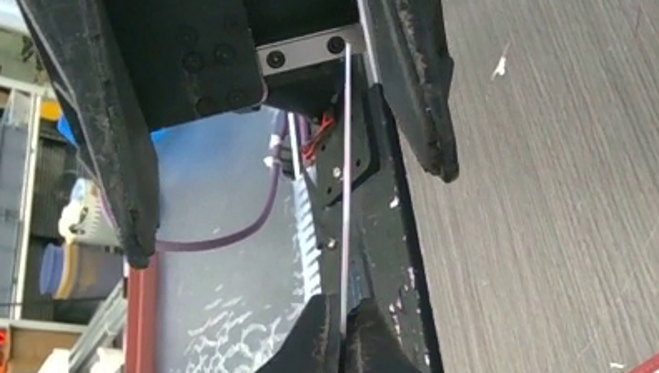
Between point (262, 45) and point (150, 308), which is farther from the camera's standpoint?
point (150, 308)

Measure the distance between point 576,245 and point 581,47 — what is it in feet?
0.35

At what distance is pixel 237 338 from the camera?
661 millimetres

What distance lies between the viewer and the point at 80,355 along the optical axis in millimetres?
1044

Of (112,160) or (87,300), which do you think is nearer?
(112,160)

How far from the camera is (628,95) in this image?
0.35 m

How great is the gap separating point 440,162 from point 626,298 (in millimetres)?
202

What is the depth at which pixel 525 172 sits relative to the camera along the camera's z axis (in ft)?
1.30

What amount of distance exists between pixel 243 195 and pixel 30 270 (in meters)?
3.54

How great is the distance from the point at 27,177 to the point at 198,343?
3.66 metres

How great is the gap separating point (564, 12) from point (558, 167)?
8.8cm

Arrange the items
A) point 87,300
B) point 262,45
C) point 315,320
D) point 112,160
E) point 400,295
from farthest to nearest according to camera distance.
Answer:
1. point 87,300
2. point 400,295
3. point 262,45
4. point 112,160
5. point 315,320

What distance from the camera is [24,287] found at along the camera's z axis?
150.15 inches

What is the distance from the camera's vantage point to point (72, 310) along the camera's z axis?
3.89 m

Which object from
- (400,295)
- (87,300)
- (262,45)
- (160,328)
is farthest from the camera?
(87,300)

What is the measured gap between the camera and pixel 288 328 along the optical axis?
0.58m

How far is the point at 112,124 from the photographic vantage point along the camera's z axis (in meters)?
0.16

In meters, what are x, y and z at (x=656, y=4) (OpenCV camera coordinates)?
(0.157, -0.087, 0.343)

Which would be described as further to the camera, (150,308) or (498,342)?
(150,308)

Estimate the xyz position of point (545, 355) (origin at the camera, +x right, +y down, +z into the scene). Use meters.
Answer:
(0.110, 0.086, 0.357)

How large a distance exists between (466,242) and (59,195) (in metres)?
4.03

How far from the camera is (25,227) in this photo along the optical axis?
392.9cm

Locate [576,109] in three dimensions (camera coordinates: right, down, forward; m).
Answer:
(0.130, -0.040, 0.374)
